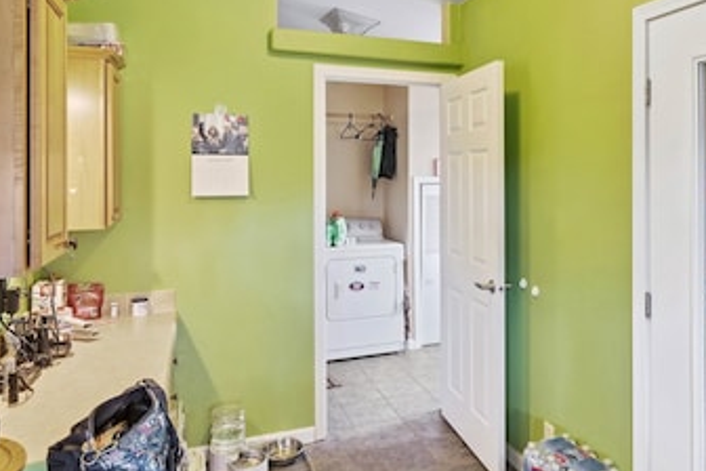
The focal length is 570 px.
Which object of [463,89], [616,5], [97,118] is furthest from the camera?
[463,89]

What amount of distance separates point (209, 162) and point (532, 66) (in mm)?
1708

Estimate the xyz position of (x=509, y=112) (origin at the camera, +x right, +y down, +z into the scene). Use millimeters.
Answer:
(814, -641, 2799)

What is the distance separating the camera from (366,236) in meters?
5.12

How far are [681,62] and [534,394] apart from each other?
1692mm

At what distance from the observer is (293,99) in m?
3.10

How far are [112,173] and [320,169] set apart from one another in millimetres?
1044

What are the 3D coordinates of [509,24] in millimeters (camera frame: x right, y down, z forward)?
(806, -1087, 2728)

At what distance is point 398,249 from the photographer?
471cm

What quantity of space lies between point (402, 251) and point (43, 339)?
9.54 feet

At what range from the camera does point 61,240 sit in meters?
1.88

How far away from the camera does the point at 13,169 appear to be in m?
1.36

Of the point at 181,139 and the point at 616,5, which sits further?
the point at 181,139

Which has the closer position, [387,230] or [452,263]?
[452,263]

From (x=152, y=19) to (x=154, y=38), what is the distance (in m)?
0.09

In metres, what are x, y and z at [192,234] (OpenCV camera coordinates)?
(-0.81, -0.03, 3.05)

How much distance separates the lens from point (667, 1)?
67.3 inches

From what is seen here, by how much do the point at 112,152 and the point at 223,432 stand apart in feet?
4.86

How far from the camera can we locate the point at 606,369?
87.1 inches

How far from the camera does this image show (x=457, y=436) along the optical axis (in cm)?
329

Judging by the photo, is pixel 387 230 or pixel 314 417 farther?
pixel 387 230

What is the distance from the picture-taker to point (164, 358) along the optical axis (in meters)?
2.28

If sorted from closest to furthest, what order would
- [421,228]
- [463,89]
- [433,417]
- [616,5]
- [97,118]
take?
1. [616,5]
2. [97,118]
3. [463,89]
4. [433,417]
5. [421,228]
